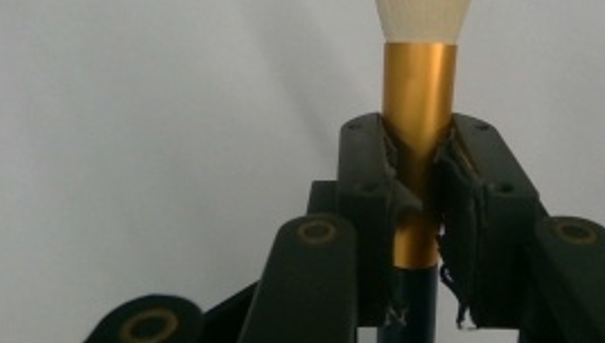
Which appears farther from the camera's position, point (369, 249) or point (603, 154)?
point (603, 154)

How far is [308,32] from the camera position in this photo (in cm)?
20.5

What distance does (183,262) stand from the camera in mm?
195

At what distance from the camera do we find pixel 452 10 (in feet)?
0.256

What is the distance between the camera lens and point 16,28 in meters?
0.227

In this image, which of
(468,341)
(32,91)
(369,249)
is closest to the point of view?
(369,249)

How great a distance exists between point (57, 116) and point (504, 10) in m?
0.191

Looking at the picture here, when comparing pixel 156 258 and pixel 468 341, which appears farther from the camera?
pixel 156 258

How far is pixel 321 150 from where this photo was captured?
194 millimetres

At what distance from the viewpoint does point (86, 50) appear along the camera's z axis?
0.720 ft

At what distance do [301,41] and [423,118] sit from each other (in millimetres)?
130

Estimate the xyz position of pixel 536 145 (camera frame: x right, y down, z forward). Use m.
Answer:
(0.091, -0.010, 0.180)

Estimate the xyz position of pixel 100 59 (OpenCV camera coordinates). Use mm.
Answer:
(-84, -48, 218)

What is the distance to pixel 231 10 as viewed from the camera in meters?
0.212

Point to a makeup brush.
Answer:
[421,80]

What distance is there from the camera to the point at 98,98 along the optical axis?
21.4cm

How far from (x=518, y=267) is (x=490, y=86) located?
13.5 centimetres

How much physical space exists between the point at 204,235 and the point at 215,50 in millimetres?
76
